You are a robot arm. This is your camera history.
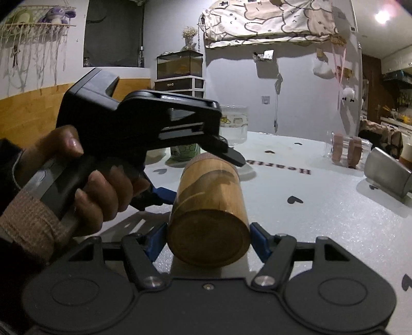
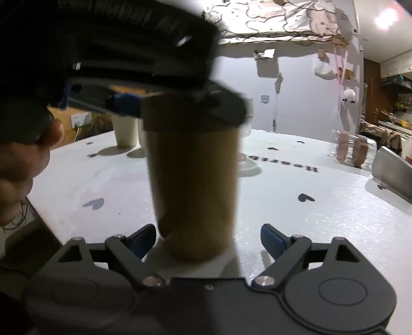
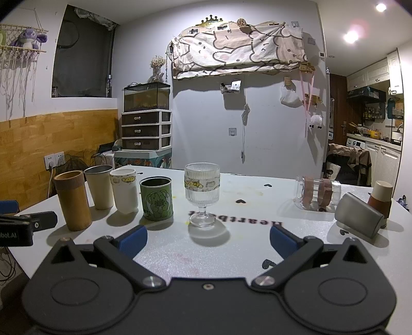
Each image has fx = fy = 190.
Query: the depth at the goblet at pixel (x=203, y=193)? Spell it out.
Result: thirty-six centimetres
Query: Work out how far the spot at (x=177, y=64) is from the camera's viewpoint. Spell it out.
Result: one hundred seventeen centimetres
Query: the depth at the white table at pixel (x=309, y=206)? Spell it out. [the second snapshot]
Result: twenty-one centimetres
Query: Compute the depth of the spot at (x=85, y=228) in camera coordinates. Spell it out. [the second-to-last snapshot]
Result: sixteen centimetres
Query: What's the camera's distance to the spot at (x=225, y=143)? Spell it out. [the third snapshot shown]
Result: one hundred thirty-one centimetres
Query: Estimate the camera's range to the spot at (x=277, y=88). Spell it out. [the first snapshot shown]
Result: one hundred eleven centimetres
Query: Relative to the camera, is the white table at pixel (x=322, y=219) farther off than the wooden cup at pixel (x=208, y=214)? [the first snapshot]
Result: yes
